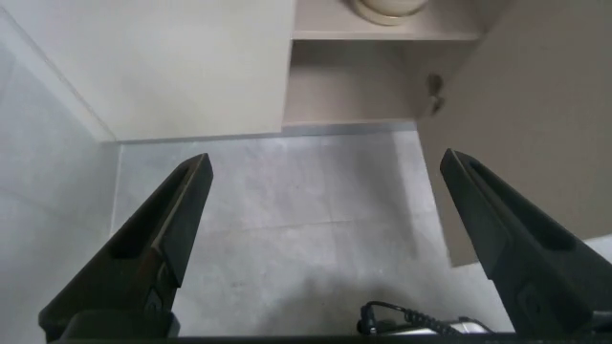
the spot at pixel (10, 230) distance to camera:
45.6 centimetres
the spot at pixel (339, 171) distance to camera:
87.6 centimetres
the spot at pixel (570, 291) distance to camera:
7.0 centimetres
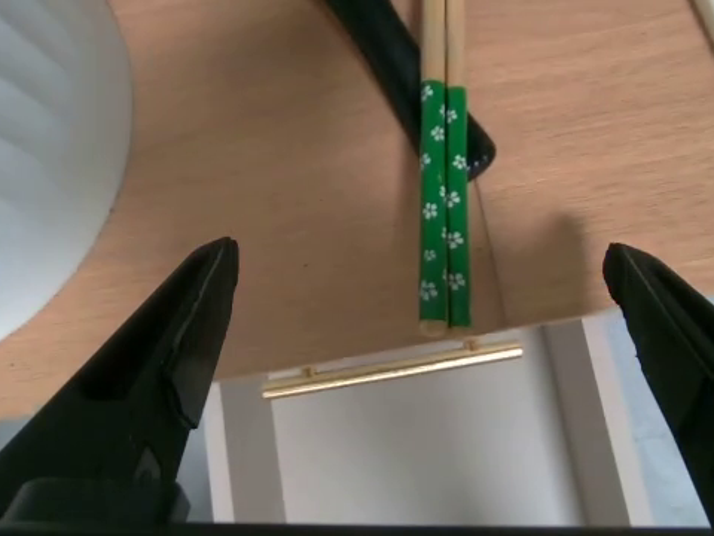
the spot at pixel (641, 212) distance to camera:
16.8 centimetres
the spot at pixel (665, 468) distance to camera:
80.1 centimetres
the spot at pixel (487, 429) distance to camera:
52.5 centimetres
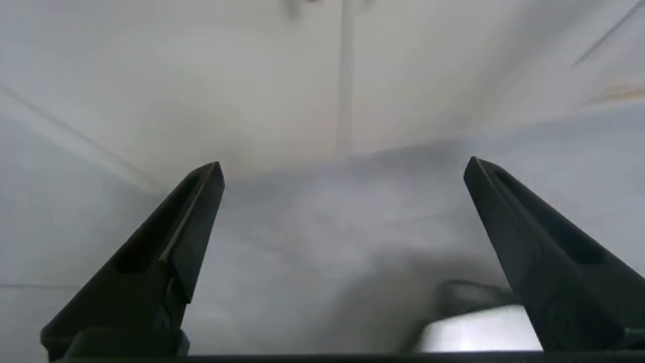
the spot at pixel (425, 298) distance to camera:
73.4 centimetres
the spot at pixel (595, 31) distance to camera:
45.6 centimetres
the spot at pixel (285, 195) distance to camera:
78.6 centimetres
